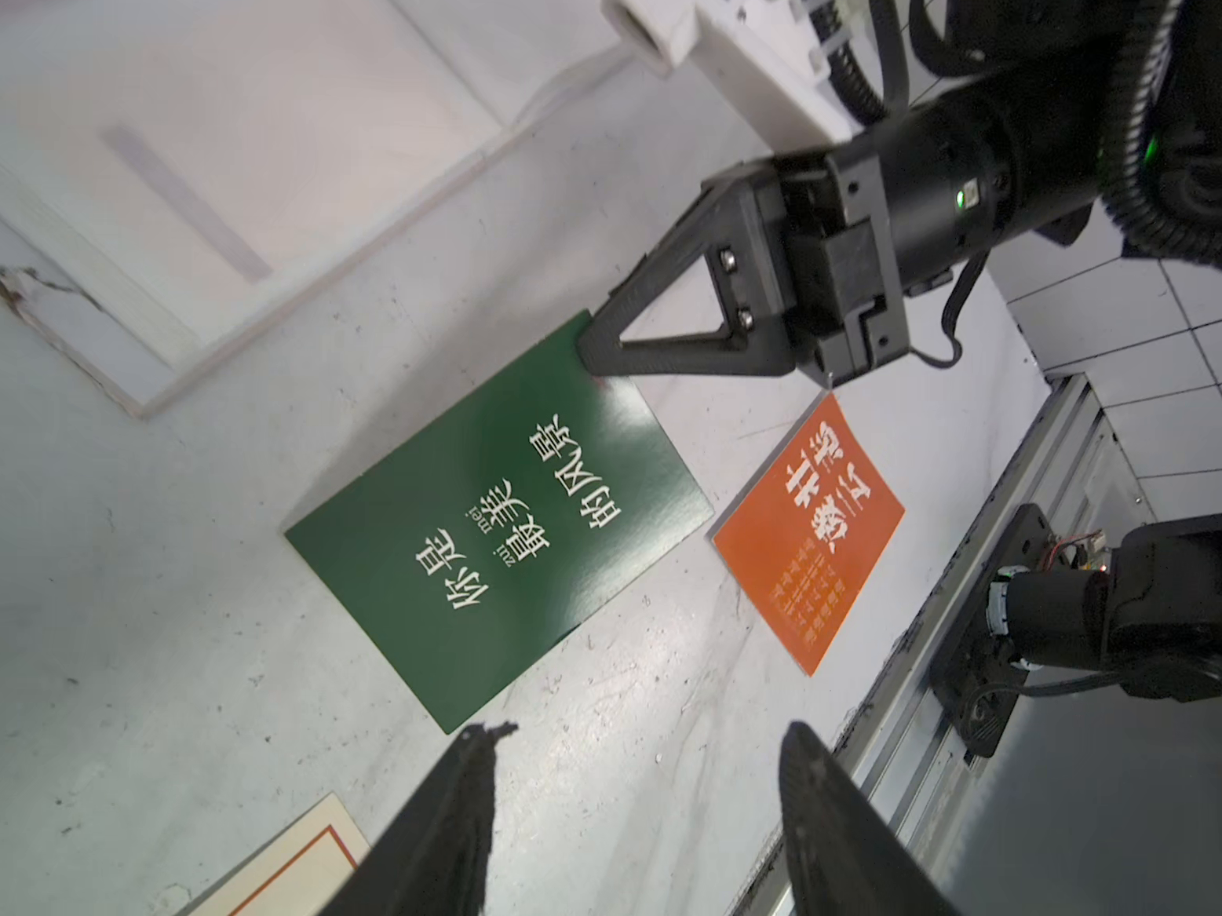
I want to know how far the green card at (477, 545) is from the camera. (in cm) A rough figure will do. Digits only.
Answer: 21
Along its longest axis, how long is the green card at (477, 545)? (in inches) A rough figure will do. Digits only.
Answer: 5
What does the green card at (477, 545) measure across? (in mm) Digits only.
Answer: 95
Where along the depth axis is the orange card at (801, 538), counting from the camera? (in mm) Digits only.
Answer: 323
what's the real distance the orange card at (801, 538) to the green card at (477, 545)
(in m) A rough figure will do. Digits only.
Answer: 0.20
